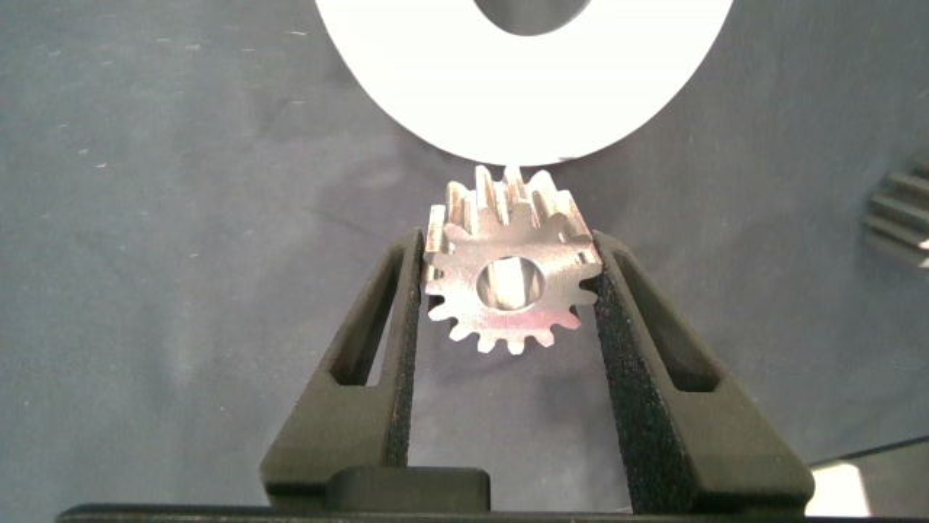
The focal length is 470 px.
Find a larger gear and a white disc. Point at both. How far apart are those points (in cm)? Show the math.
Larger gear: pixel (511, 253), depth ≈ 10.5 cm
White disc: pixel (517, 100), depth ≈ 17.3 cm
Difference in the image plane ≈ 5.8 cm
Depth difference = 17.3 - 10.5 = 6.8 cm
Straight-line distance = √(difference in the image plane² + depth difference²) = √(5.8² + 6.8²) = 8.9 cm
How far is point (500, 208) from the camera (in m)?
0.108
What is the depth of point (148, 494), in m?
0.246
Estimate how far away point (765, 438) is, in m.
0.069
